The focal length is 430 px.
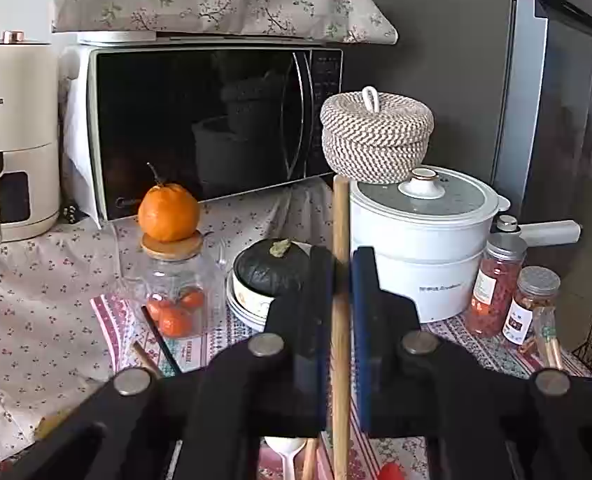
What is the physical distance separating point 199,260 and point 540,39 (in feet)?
2.11

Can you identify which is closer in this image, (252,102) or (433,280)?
(433,280)

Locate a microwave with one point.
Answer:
[213,124]

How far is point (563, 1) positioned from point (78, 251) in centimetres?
94.0

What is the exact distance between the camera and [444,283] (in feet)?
1.81

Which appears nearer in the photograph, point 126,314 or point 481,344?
point 481,344

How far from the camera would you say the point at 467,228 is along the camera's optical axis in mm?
511

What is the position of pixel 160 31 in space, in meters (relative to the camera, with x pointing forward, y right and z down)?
(0.515, -0.191, -0.272)

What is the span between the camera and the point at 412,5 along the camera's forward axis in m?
0.76

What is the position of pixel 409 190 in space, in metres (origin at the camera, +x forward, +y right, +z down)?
(0.589, 0.160, -0.068)

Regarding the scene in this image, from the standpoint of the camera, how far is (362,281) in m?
0.11

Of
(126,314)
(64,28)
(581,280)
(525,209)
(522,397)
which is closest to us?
(522,397)

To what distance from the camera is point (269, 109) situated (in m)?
0.69

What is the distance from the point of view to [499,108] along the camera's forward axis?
2.251 feet

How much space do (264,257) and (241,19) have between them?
0.34 meters

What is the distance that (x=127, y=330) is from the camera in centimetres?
57.5

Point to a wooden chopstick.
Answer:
(340, 340)

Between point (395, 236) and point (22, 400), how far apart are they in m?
0.63

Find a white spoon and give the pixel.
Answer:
[285,455]

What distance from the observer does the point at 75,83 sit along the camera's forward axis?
54.1 centimetres
